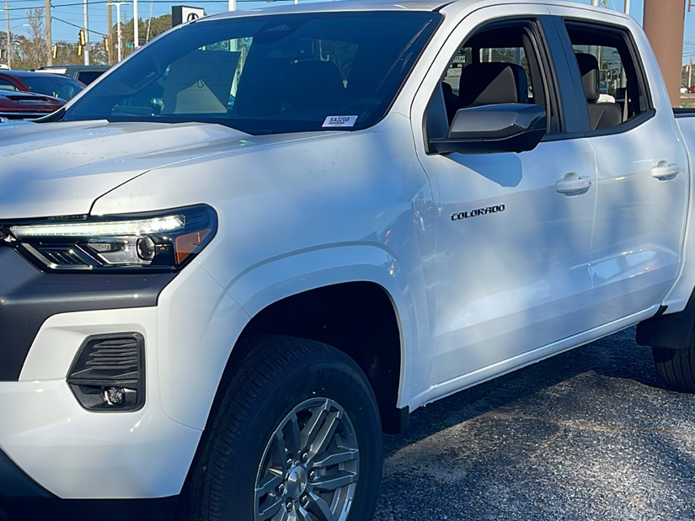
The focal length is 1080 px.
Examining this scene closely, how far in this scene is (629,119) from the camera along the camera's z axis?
5.15 meters

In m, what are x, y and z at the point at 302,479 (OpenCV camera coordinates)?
(-0.13, 0.63, 3.10)

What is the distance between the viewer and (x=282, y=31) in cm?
427

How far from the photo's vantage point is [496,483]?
4275 mm

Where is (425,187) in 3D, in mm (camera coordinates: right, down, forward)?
(248, -235, 3521)

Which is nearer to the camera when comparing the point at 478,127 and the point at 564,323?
the point at 478,127

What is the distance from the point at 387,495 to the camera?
4.10 metres

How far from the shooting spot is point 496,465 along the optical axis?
14.7 feet

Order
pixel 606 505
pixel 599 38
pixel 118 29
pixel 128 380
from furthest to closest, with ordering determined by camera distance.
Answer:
pixel 118 29 → pixel 599 38 → pixel 606 505 → pixel 128 380

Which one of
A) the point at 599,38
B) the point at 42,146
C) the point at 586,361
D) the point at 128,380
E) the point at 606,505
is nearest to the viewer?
the point at 128,380

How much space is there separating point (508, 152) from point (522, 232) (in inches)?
11.6

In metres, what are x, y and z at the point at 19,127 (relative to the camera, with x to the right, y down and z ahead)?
(-1.19, -0.49, 3.84)

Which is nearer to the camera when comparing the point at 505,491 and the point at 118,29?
the point at 505,491

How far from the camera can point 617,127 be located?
4.79 metres

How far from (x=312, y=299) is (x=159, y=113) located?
4.61ft

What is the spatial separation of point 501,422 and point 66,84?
50.8 ft

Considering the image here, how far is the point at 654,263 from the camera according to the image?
16.1 ft

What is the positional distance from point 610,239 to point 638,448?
966 mm

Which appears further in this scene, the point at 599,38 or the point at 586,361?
the point at 586,361

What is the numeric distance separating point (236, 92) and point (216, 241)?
59.4 inches

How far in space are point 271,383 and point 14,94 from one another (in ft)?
32.0

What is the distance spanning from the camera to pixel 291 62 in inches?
161

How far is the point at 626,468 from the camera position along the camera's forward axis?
4542 mm
